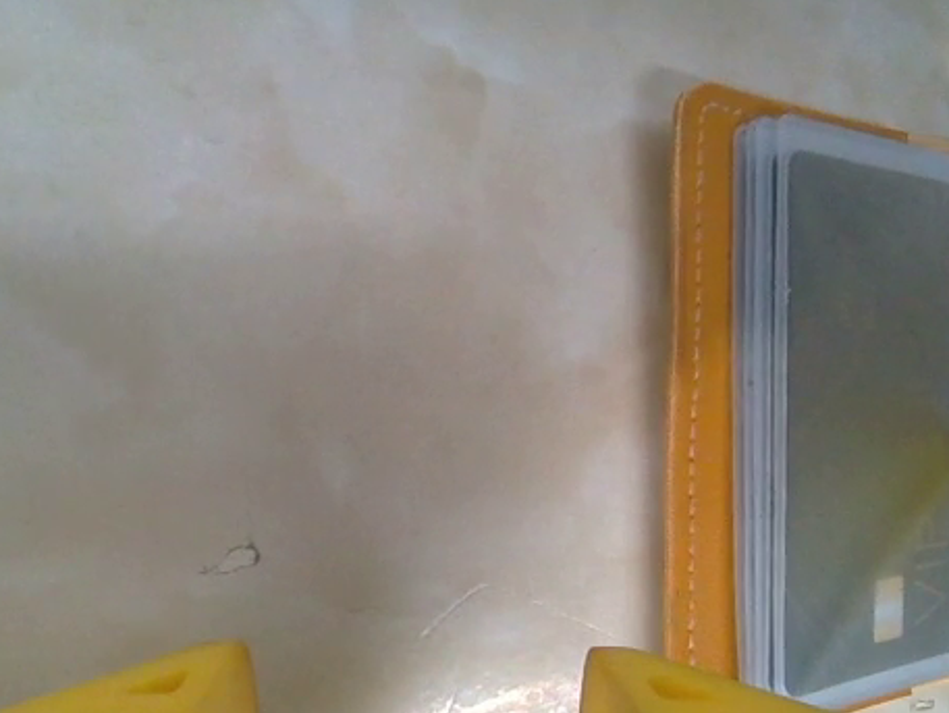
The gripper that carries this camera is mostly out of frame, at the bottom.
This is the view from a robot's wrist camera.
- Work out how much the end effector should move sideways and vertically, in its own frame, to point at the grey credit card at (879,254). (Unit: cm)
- Right 7.7 cm / up 3.2 cm.
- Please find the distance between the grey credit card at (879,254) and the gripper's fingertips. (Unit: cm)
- Roughly 10.5 cm.
